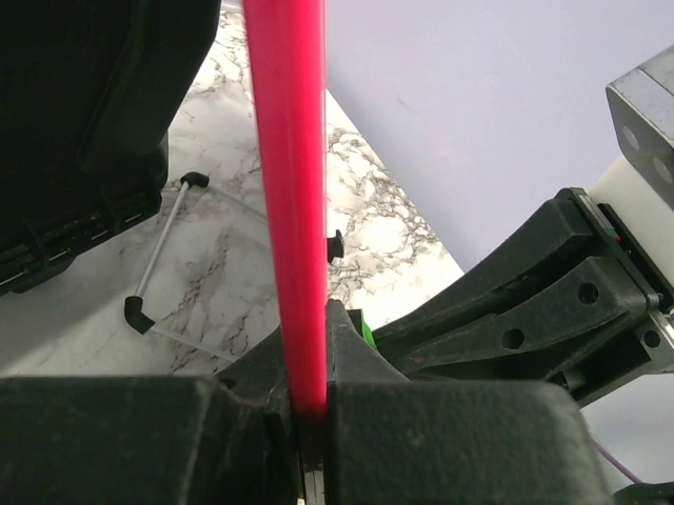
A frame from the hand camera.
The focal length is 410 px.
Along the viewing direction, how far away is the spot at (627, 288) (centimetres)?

I'd estimate 13.9 cm.

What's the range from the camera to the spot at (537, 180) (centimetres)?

It's 59.7 cm away.

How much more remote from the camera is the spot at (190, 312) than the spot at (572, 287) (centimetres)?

14.7 cm more distance.

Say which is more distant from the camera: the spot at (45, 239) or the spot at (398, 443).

The spot at (45, 239) is the more distant one.

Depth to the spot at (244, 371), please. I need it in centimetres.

It's roughly 8.3 cm from the lens.

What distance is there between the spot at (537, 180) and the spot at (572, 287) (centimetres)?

roughly 50.8 cm

